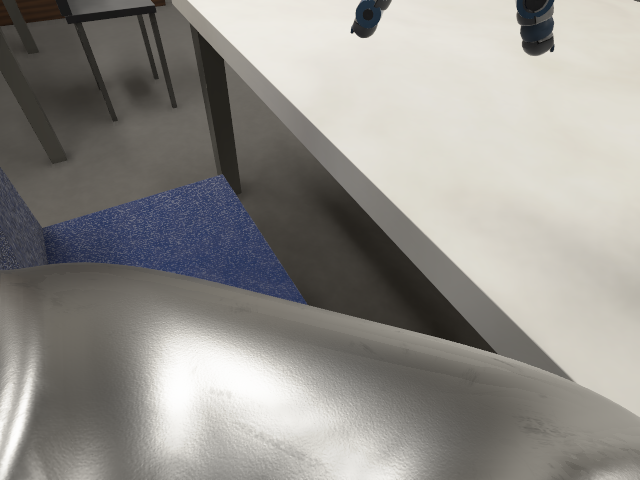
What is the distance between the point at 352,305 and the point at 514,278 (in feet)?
2.916

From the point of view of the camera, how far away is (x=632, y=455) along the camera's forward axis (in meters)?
0.105

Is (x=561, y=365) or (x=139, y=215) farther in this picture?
(x=139, y=215)

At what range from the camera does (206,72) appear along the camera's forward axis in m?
1.243

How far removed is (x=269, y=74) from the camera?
2.443 ft

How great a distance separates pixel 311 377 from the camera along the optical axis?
4.94 inches

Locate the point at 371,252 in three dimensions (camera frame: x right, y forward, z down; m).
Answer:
(0.192, 1.464, 0.046)

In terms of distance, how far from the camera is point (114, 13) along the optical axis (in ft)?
5.487

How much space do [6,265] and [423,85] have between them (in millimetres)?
743

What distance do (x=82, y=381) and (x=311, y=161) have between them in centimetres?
176.4

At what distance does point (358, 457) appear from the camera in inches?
4.21

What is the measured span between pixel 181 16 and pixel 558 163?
3179mm

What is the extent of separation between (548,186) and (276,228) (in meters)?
1.089

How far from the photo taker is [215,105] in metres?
1.332

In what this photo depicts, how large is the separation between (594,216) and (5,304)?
604mm

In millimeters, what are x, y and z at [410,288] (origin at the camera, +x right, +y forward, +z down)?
(313, 1361, 168)

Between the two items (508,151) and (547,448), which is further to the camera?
(508,151)

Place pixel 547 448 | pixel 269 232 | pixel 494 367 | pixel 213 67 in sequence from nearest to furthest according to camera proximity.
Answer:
pixel 547 448, pixel 494 367, pixel 213 67, pixel 269 232

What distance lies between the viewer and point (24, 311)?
119 mm

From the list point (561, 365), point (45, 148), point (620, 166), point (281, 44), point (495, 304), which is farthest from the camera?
point (45, 148)

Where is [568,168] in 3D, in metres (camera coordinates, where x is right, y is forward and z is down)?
(0.369, 0.584, -0.106)

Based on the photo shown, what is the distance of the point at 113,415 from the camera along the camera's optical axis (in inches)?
4.13

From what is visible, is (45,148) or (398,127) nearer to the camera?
(398,127)
